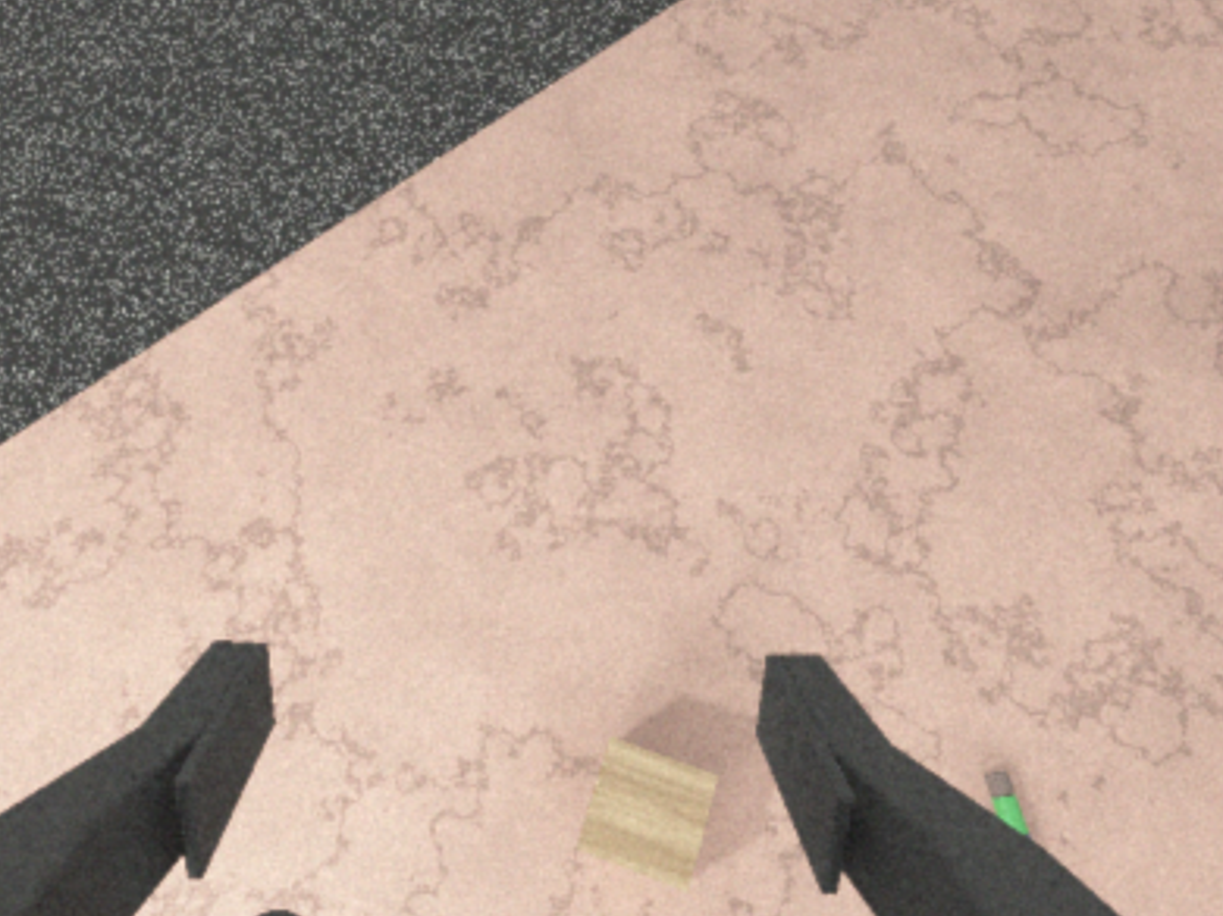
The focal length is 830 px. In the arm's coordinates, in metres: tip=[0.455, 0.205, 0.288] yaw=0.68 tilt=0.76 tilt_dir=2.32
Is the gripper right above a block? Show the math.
Block: at (647, 814)
Going straight down, the gripper lands at: (551, 785)
Offset right in the picture ~ 0.036 m
Offset up in the picture ~ -0.011 m
Picture right, in the arm's axes = (cos(yaw), sin(yaw)) = (cos(0.68), sin(0.68)) = (0.778, 0.629)
Picture up, in the arm's axes = (-sin(yaw), cos(yaw)) = (-0.629, 0.778)
Move = offset right * picture right + offset up * picture up = 0.036 * (0.778, 0.629) + (-0.011) * (-0.629, 0.778) = (0.035, 0.014) m
New position = tip + move = (0.455, 0.205) + (0.035, 0.014) = (0.490, 0.219) m
Length of the move = sqrt(0.035**2 + 0.014**2) = 0.038 m
Lined up (within 0.02 m)? 0.038 >= 0.02, so no
